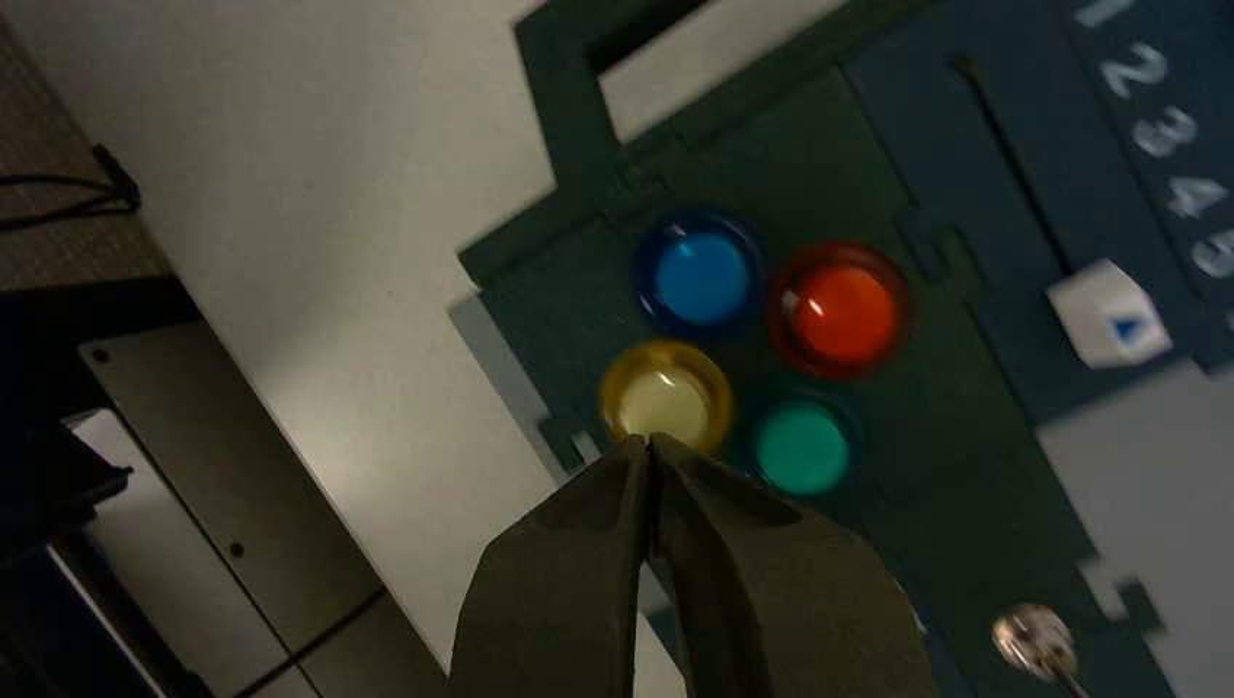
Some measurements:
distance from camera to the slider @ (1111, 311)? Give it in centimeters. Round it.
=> Close to 13 centimeters.
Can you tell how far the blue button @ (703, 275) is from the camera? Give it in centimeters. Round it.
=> Around 14 centimeters.
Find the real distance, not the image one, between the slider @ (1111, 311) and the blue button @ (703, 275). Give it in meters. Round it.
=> Roughly 0.08 meters in a straight line.
